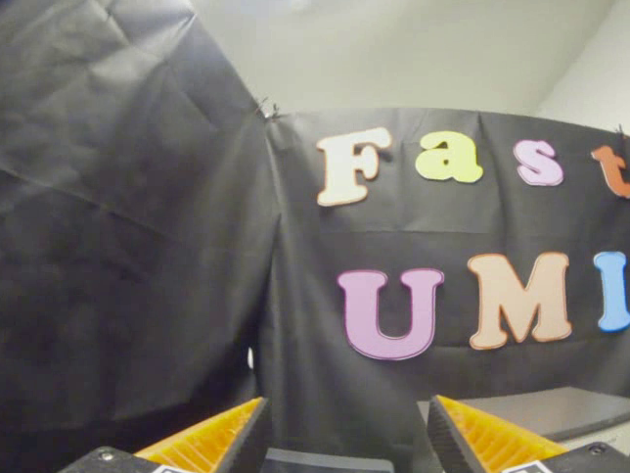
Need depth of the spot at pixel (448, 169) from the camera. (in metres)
about 0.846 m
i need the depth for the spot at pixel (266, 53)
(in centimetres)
about 155.2 cm
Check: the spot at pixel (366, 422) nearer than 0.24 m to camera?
no
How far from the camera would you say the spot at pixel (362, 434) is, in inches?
about 23.2 in
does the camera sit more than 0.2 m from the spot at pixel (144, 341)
yes
